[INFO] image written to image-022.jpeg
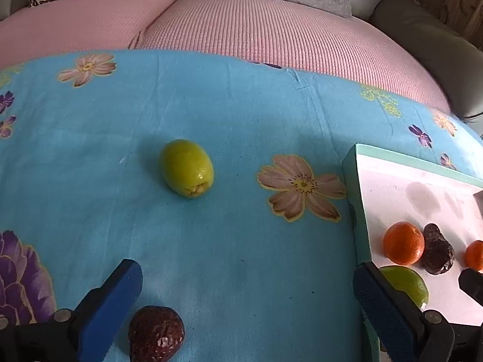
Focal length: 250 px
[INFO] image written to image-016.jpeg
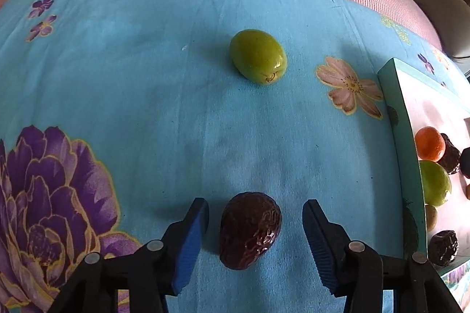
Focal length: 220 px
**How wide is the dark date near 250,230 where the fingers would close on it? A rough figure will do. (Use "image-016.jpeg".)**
3cm.

